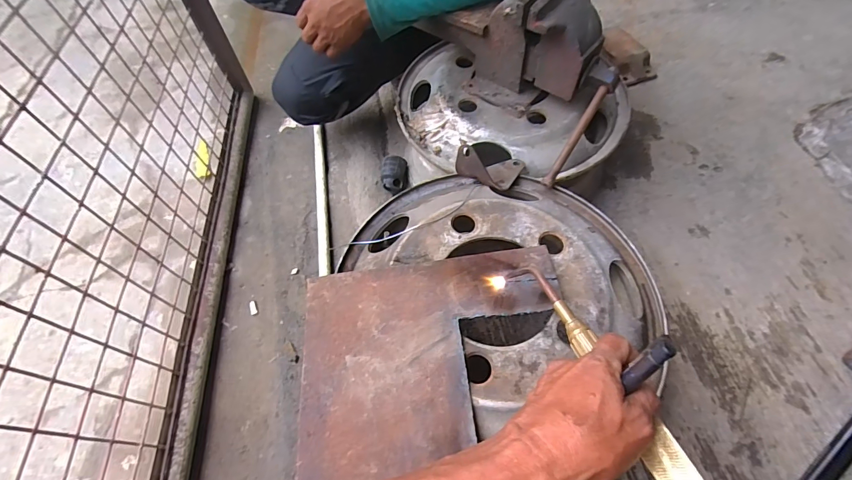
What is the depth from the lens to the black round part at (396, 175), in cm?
84.9
